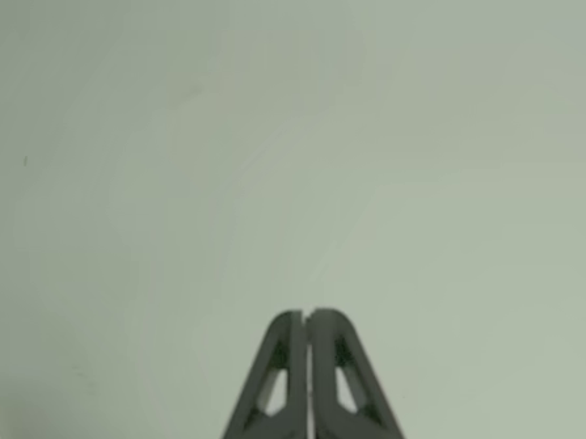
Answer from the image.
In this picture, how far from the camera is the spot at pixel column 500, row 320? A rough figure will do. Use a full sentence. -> The distance from the camera to the spot at pixel column 500, row 320 is 29 inches.
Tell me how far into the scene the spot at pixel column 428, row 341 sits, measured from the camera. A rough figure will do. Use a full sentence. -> Relative to the camera, the spot at pixel column 428, row 341 sits at a depth of 30 inches.
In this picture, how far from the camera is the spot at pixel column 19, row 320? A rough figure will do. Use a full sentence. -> Relative to the camera, the spot at pixel column 19, row 320 sits at a depth of 30 inches.
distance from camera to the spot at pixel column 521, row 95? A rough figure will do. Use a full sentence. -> The spot at pixel column 521, row 95 sits 25 inches from the camera.
